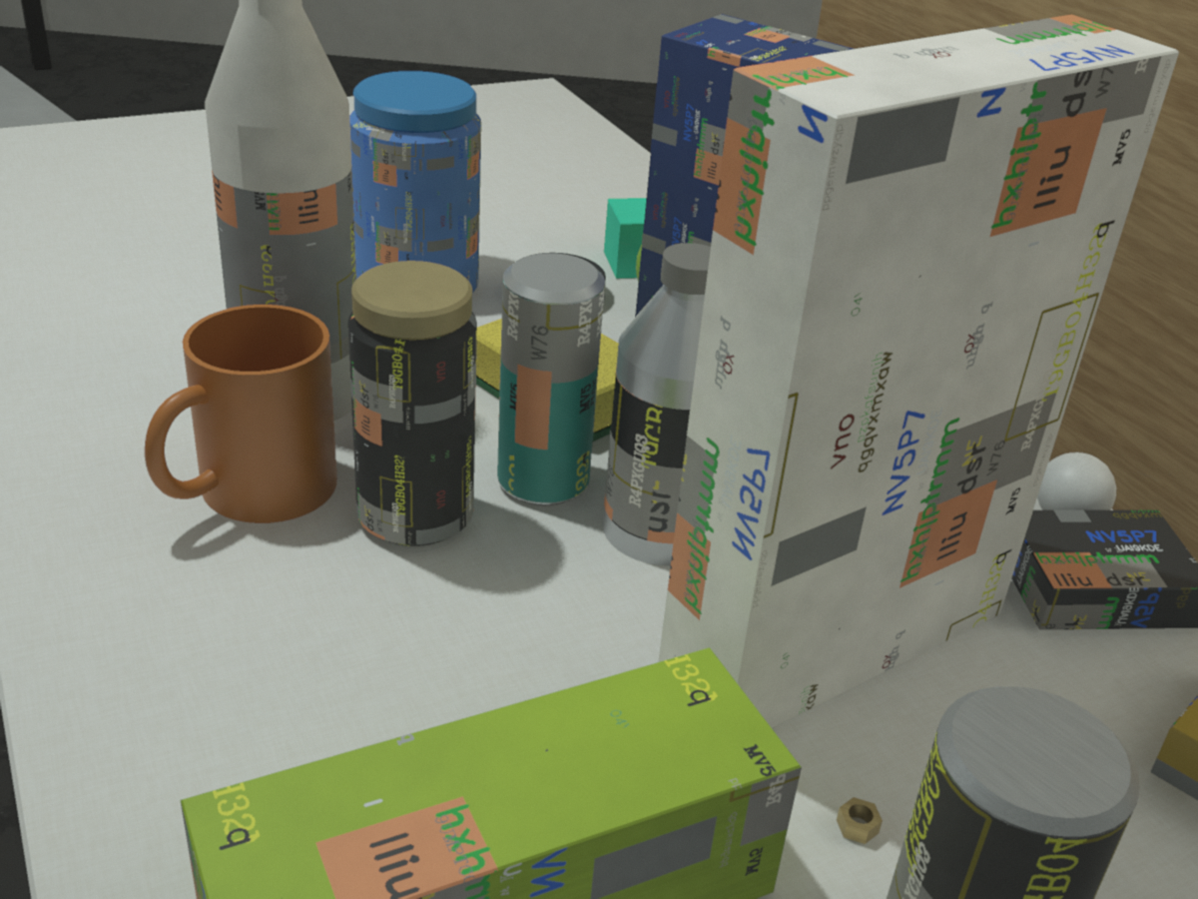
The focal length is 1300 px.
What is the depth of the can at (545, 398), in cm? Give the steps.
Actual size ≈ 13.9 cm
Endpoints: (537, 505), (556, 254)
Size in pixels = √((556 - 537)² + (505 - 254)²) = 252 px
Depth = focal length × actual size / size in pixels = 1300 × 13.9 / 252 = 71.7 cm
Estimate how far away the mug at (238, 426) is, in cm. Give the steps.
Actual size ≈ 11.5 cm
Endpoints: (232, 308), (243, 521)
Size in pixels = √((243 - 232)² + (521 - 308)²) = 213 px
Depth = focal length × actual size / size in pixels = 1300 × 11.5 / 213 = 70.2 cm
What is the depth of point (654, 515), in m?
0.67
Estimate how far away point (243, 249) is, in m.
0.71
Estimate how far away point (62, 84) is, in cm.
343.9
